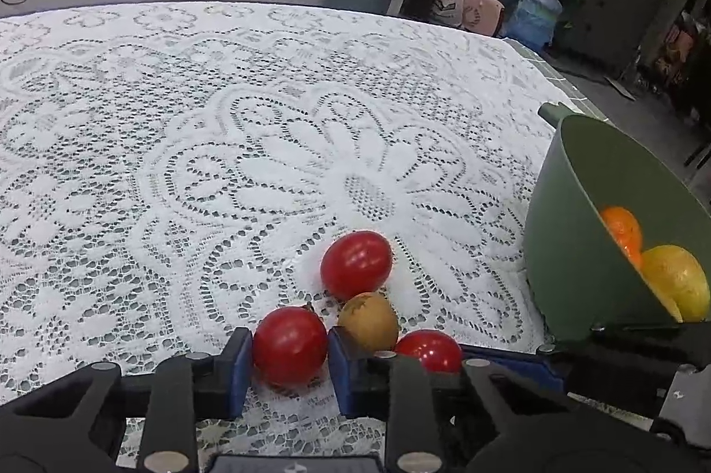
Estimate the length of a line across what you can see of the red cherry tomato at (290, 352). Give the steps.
Actual size ≈ 3.1 cm
Opposite edges: (290, 306), (290, 389)
Size in the image = 389 - 306 = 83 px
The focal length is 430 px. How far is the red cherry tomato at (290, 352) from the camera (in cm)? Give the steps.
Distance = focal length × actual size / size in the image = 430 × 3.1 / 83 = 16.1 cm
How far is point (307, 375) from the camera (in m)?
0.150
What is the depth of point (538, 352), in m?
0.145
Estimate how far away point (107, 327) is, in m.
0.160
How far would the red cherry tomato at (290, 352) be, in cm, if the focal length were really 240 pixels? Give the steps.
Distance = focal length × actual size / size in the image = 240 × 3.1 / 83 = 9.0 cm
